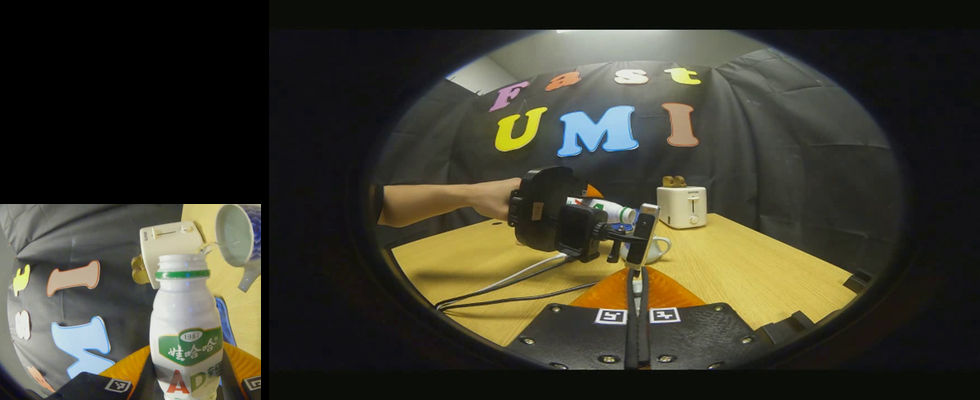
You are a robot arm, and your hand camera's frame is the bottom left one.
* **3D dist the spot at (214, 267) to the spot at (259, 354) (cm):** 27.7
* **depth to the spot at (203, 222) (cm):** 31.6
* **d_depth(the spot at (259, 354), the spot at (243, 358)) (cm):** 11.5
* **Euclidean the spot at (178, 308)–the spot at (249, 215) (cm):** 8.8
* **how much farther the spot at (214, 267) is than the spot at (249, 215) (cm):** 27.3
* **farther object (the spot at (178, 308) | the spot at (131, 288)):** spot at (131, 288)
